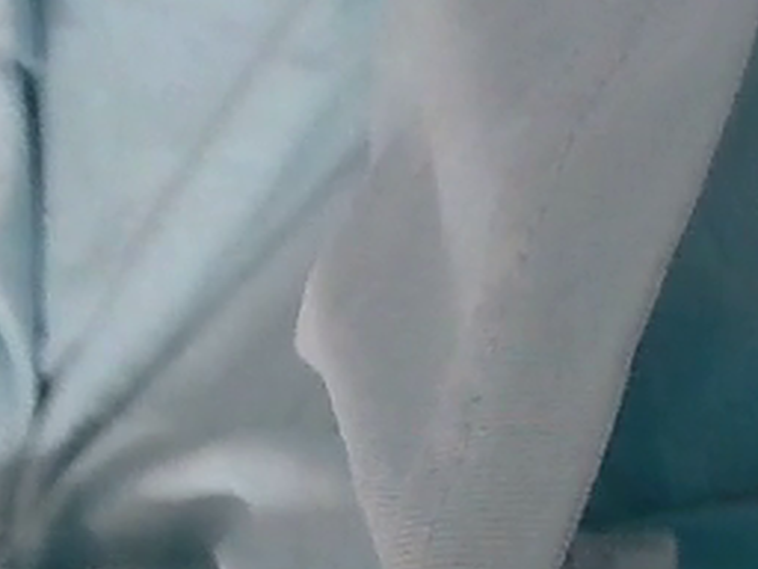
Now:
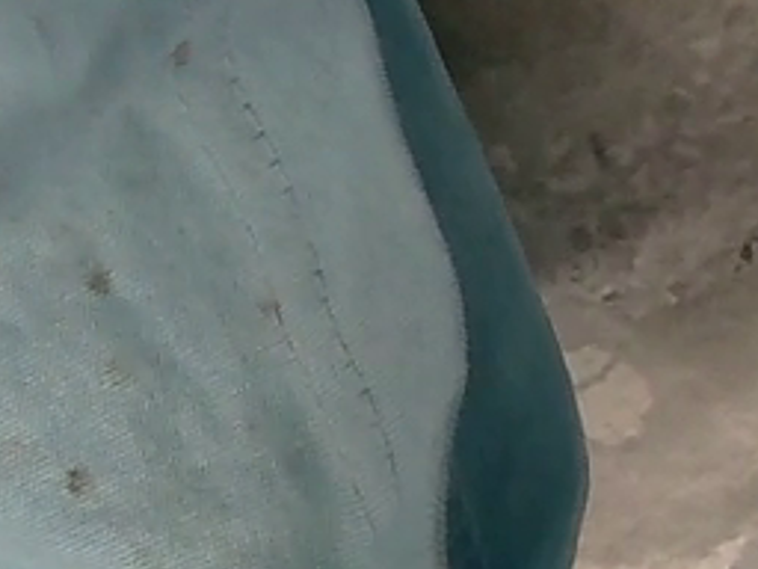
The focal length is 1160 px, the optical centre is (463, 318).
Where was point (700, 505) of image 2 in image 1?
out of view
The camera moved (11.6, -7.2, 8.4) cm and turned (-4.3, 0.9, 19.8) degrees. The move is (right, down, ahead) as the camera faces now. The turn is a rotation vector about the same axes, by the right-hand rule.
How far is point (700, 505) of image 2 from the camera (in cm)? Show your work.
Match in image 1: out of view, so can't triangulate
Depth ≈ 12.9 cm
